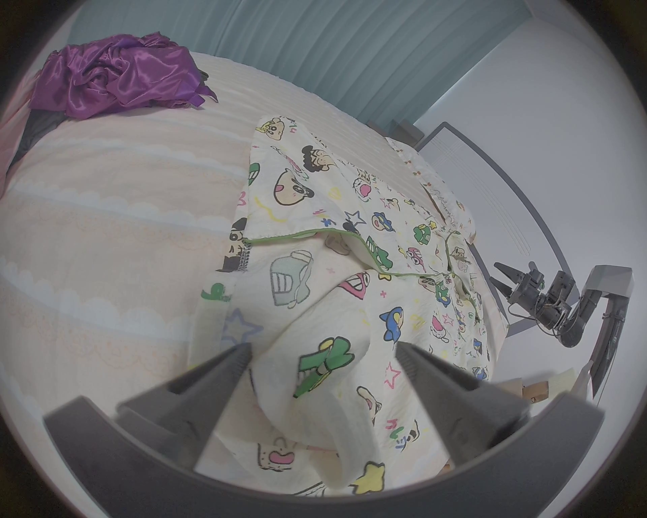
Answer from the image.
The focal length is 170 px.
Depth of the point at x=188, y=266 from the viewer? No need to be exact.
About 94 millimetres.
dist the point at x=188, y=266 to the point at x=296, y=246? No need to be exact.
About 81 millimetres.
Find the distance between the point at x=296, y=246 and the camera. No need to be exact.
About 141 millimetres.
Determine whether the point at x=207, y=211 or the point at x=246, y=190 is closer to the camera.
The point at x=207, y=211.
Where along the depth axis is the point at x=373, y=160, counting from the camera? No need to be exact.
About 489 millimetres.
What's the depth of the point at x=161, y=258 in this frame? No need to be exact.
About 87 millimetres.
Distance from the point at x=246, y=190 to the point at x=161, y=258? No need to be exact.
About 94 millimetres.
